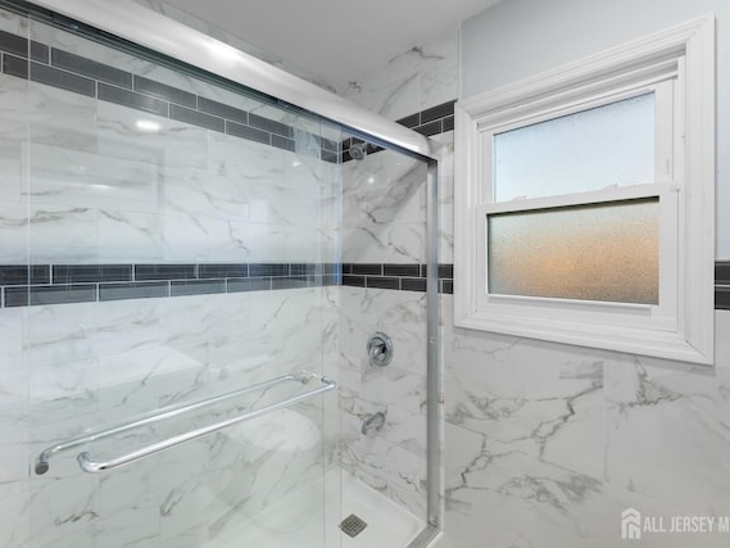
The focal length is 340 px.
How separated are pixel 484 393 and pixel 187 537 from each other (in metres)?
1.21

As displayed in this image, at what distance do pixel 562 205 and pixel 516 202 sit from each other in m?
0.15

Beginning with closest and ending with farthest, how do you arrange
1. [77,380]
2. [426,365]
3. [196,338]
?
[77,380] < [196,338] < [426,365]

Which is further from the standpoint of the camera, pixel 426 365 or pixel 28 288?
pixel 426 365

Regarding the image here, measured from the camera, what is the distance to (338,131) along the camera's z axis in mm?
1221

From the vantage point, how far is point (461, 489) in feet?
4.58

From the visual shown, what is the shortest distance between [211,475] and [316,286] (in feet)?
2.65

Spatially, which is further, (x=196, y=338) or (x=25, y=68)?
(x=196, y=338)

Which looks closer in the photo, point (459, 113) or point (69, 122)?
point (69, 122)

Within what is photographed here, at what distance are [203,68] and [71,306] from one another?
0.79m

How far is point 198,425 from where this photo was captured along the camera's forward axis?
1.15m

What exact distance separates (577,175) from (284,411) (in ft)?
4.44

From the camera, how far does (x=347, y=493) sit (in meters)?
1.71

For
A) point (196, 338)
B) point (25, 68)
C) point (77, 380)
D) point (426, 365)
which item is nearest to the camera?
point (25, 68)

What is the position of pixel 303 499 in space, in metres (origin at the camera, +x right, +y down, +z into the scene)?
(-0.26, 0.92, 1.37)

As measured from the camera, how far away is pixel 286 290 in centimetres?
132

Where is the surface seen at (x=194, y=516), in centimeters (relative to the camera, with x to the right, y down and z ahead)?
(-62, 88, 119)

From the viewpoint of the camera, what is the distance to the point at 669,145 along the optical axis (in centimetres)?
101

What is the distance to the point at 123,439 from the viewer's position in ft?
3.20

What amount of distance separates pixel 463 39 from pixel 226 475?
191cm

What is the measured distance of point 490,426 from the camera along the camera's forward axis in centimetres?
131

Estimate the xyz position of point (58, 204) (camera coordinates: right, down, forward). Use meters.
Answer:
(-0.86, -0.19, 0.90)

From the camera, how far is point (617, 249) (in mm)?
1111
